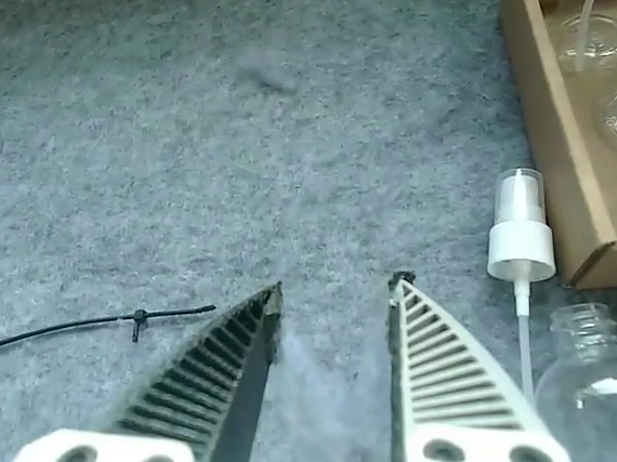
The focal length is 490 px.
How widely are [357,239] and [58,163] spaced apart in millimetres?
171

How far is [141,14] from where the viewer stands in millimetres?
307

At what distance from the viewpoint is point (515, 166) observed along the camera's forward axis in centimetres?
21.6

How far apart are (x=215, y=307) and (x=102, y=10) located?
0.743 feet

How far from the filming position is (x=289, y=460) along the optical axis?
18.0 centimetres

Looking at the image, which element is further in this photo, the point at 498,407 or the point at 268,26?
the point at 268,26

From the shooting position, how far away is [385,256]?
0.682 feet

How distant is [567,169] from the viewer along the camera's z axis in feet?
0.572

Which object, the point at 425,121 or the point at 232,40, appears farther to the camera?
the point at 232,40

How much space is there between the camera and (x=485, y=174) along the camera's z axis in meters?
0.216

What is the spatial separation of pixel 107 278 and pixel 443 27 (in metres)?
0.211

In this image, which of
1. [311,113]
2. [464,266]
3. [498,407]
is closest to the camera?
[498,407]

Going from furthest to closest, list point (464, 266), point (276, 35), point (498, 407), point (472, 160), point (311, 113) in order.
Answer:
point (276, 35), point (311, 113), point (472, 160), point (464, 266), point (498, 407)

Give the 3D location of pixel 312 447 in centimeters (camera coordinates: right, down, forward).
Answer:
(0.1, 7.9, 18.0)

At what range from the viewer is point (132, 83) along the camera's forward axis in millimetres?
281

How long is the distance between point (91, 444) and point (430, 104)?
0.209 meters

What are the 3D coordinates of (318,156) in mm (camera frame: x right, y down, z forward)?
(5, -36, 236)

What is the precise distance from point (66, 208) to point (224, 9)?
0.492 feet

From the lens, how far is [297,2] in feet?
0.937

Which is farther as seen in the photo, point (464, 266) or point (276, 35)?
point (276, 35)

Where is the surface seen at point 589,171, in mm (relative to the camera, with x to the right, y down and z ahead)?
(93, -20, 165)

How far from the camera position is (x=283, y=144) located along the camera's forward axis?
0.243 meters

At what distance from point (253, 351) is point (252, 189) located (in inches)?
5.18
